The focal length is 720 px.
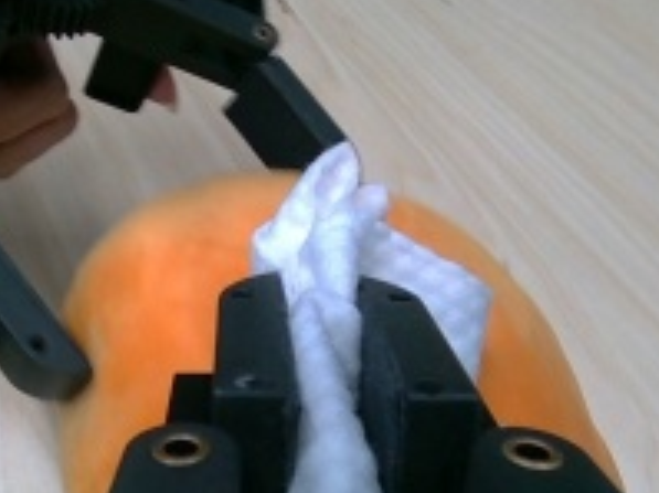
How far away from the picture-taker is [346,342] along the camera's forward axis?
0.301ft

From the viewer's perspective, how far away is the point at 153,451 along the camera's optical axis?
2.57 inches

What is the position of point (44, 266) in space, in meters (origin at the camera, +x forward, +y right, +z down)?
(0.260, -0.107, 0.007)

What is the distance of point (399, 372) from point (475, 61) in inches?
12.43

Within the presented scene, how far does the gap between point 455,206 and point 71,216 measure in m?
0.154

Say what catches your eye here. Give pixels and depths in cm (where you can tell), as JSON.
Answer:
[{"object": "fruit", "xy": [153, 296]}, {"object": "crumpled white wipe", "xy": [336, 266], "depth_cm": 10.0}]

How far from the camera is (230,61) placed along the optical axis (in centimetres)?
18.6

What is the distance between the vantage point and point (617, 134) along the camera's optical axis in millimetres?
339

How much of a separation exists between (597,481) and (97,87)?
172mm

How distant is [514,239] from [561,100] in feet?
0.312

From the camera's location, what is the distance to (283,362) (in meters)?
0.077

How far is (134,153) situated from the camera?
0.304m

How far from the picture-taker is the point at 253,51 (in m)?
0.182

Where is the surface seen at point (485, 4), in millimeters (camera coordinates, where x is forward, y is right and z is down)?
(403, 81, -129)

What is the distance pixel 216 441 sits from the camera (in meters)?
0.067

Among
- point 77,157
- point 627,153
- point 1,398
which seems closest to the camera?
point 1,398

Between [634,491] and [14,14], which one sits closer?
[14,14]

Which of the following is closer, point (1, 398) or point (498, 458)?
point (498, 458)
